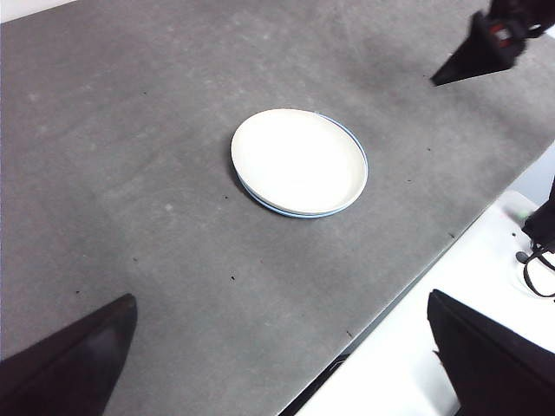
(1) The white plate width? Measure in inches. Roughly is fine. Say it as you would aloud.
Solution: eight inches
